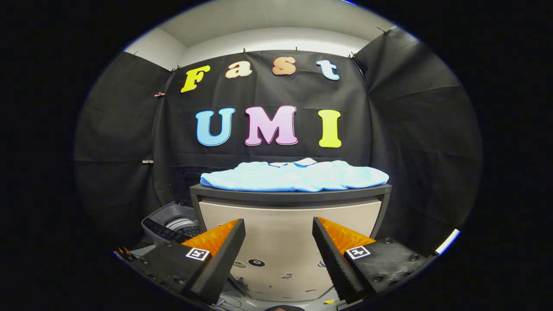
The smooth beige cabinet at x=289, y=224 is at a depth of 23 centimetres.
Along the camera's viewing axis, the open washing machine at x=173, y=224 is 46 centimetres out.
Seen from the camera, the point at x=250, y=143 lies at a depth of 91 centimetres.
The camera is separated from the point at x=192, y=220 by 52 centimetres.
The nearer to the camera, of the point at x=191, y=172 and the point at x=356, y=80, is the point at x=191, y=172.
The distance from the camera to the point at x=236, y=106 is 89 centimetres.
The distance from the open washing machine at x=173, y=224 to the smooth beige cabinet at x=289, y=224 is 62 centimetres.
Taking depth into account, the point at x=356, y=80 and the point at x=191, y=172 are 133 centimetres apart.
